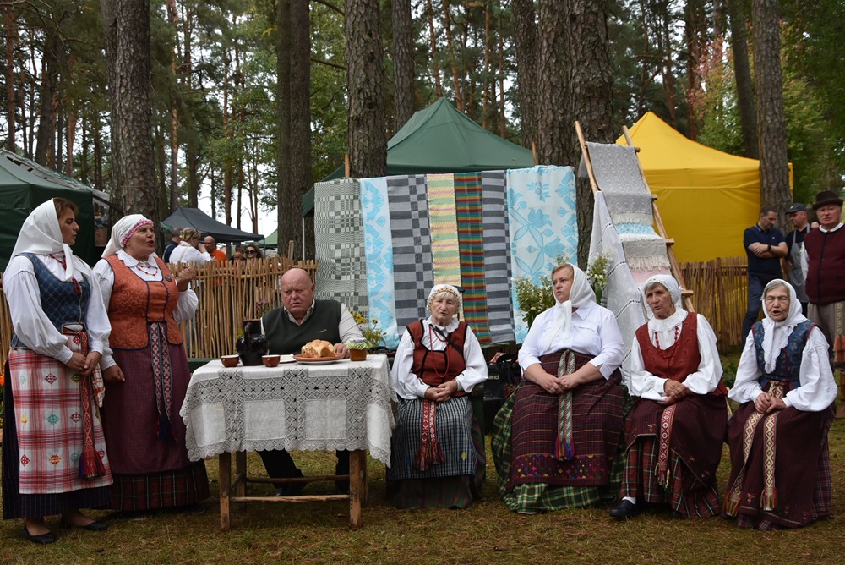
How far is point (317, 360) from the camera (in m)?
4.293
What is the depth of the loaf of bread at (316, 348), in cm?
434.0
